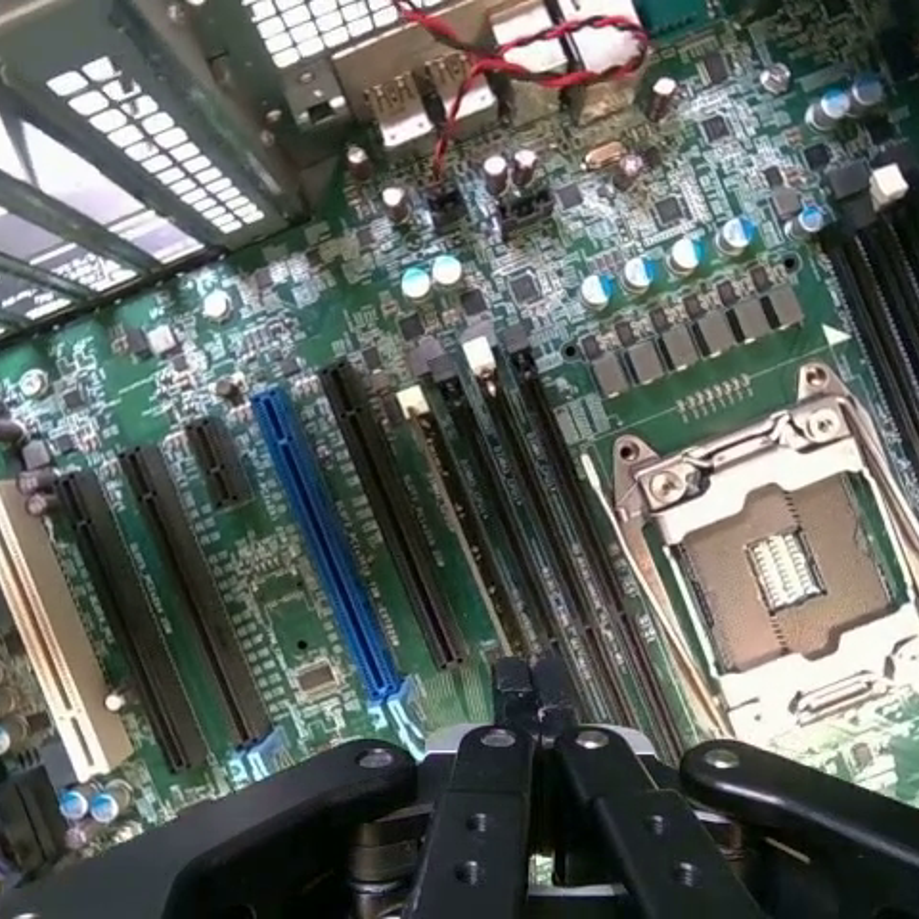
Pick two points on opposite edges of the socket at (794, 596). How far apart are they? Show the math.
Real span ≈ 8.3 cm
Opposite edges: (731, 432), (838, 710)
Span in the image = √((838 - 731)² + (710 - 432)²) = 298 px
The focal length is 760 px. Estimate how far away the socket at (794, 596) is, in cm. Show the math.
Distance from the camera = focal length · real span / span in the image = 760 · 8.3 / 298 = 21.2 cm
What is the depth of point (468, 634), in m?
0.214
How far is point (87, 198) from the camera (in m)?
0.163
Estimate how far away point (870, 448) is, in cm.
20.6
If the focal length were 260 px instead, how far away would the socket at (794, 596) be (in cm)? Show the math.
Distance from the camera = focal length · real span / span in the image = 260 · 8.3 / 298 = 7.2 cm
